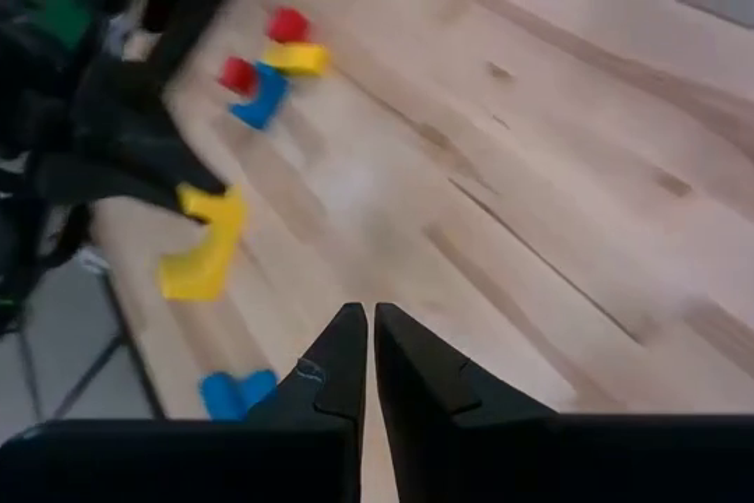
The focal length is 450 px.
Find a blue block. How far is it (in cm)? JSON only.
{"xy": [254, 112], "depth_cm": 46.2}
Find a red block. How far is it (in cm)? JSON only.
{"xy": [288, 25], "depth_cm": 45.1}
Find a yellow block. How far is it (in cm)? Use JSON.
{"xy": [298, 57], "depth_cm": 44.7}
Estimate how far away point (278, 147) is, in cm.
46.0
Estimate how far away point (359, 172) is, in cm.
39.7
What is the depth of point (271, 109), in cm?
47.0
